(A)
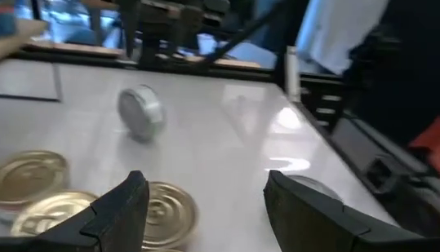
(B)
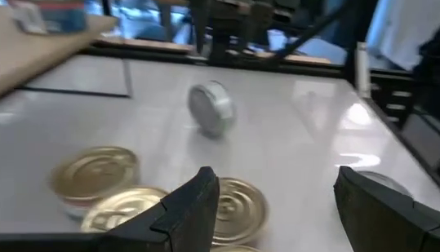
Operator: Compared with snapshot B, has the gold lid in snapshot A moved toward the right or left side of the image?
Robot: left
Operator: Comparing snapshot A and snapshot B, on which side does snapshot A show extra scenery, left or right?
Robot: right
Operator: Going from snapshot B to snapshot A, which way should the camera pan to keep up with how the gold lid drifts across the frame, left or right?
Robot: left
